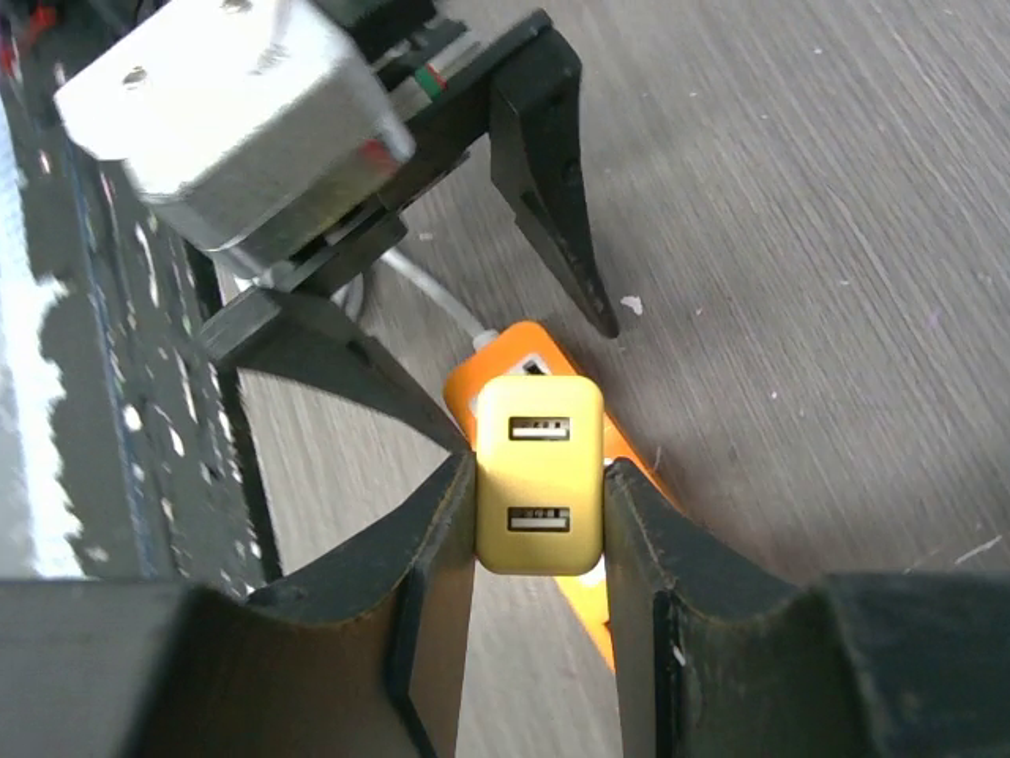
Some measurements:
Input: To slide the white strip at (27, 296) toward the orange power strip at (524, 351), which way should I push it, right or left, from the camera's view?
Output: Right.
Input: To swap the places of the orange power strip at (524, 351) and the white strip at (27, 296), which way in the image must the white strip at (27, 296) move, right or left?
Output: Right.
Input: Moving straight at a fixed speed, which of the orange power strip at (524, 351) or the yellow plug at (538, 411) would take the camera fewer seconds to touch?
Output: The yellow plug.
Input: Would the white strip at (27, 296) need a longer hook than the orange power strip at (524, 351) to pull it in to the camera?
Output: Yes.
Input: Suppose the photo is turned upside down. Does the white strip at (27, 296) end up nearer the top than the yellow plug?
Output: No.
